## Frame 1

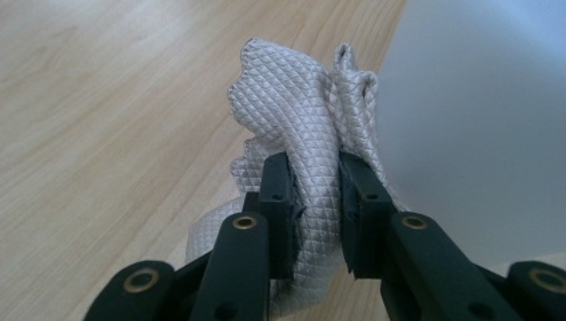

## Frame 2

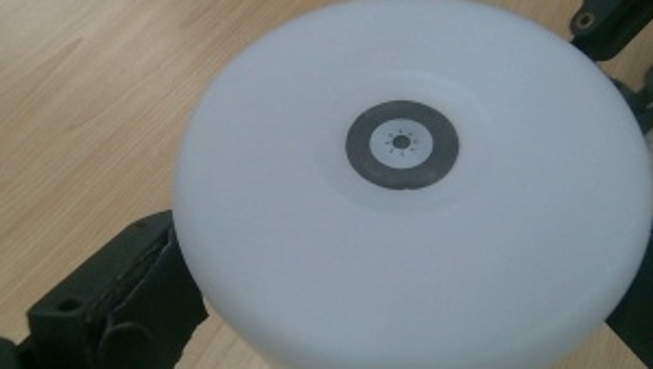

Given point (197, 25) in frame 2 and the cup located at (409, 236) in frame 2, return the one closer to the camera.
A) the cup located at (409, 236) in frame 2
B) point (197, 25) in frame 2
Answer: A
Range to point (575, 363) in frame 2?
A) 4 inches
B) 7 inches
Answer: B
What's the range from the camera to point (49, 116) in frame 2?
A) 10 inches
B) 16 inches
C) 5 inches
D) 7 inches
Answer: A
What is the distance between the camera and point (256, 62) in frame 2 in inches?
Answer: 3 inches
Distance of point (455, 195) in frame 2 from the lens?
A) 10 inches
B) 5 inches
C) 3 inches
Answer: C
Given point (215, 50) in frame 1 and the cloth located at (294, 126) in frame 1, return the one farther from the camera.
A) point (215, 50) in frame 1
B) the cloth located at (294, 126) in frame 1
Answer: A
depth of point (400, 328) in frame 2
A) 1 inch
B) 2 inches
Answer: B
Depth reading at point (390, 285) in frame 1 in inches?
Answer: 3 inches
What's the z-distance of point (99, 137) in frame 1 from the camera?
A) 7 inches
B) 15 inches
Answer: A
